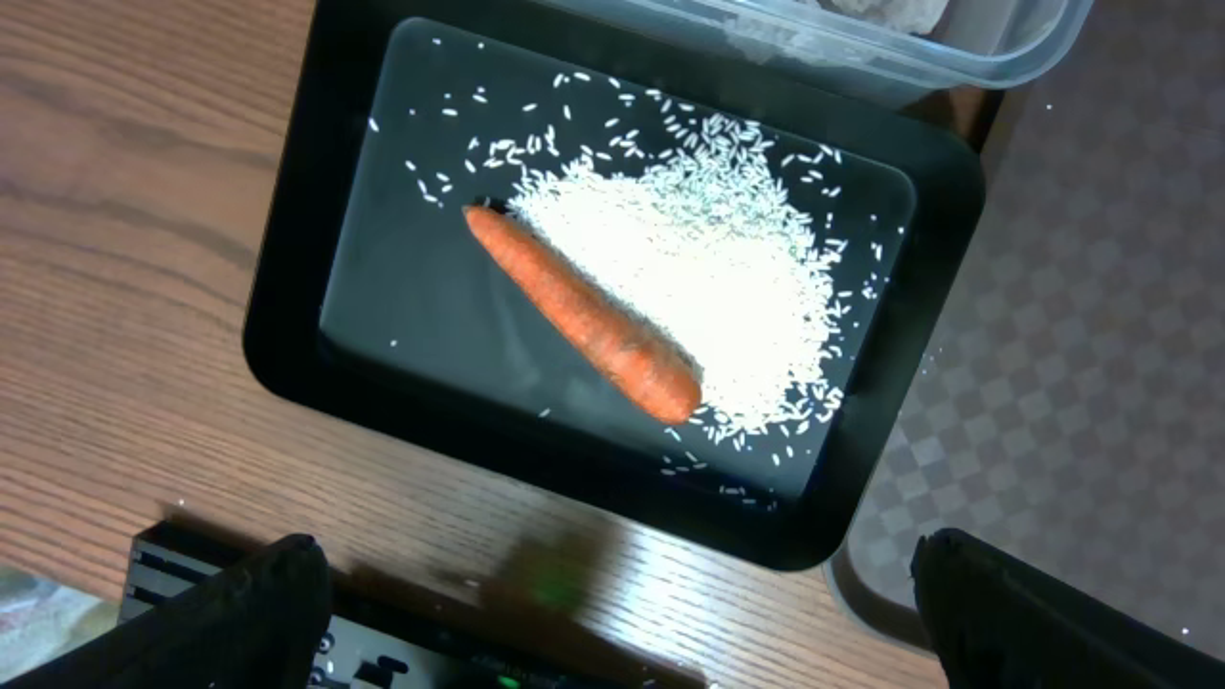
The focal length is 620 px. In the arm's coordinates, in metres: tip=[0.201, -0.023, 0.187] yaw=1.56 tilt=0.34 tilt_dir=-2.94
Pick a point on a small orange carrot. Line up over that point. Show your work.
Small orange carrot: pixel (636, 360)
Spot straight below the gripper: (644, 374)
Gap right in the picture ≈ -0.003 m
Gap up in the picture ≈ 0.006 m
Picture right, in the arm's axes = (cos(yaw), sin(yaw)) = (cos(1.56), sin(1.56)) = (0.011, 1.000)
Picture up, in the arm's axes = (-sin(yaw), cos(yaw)) = (-1.000, 0.011)
Move = gap right × picture right + gap up × picture up = -0.003 × (0.011, 1.000) + 0.006 × (-1.000, 0.011) = (-0.006, -0.003) m
Target = tip + move = (0.201, -0.023) + (-0.006, -0.003) = (0.195, -0.026) m
Length of the move = √((-0.006)² + (-0.003)²) = 0.007 m
Lined up already (within 0.02 m)? 0.007 < 0.02, so yes
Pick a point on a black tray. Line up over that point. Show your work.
Black tray: pixel (376, 278)
Spot straight below the gripper: (644, 374)
Gap right in the picture ≈ -0.129 m
Gap up in the picture ≈ 0.041 m
Picture right, in the arm's axes = (cos(yaw), sin(yaw)) = (cos(1.56), sin(1.56)) = (0.011, 1.000)
Picture up, in the arm's axes = (-sin(yaw), cos(yaw)) = (-1.000, 0.011)
Move = gap right × picture right + gap up × picture up = -0.129 × (0.011, 1.000) + 0.041 × (-1.000, 0.011) = (-0.042, -0.129) m
Target = tip + move = (0.201, -0.023) + (-0.042, -0.129) = (0.159, -0.152) m
Length of the move = √((-0.042)² + (-0.129)²) = 0.136 m
Lined up already (within 0.02 m)? 0.136 ≥ 0.02, so no
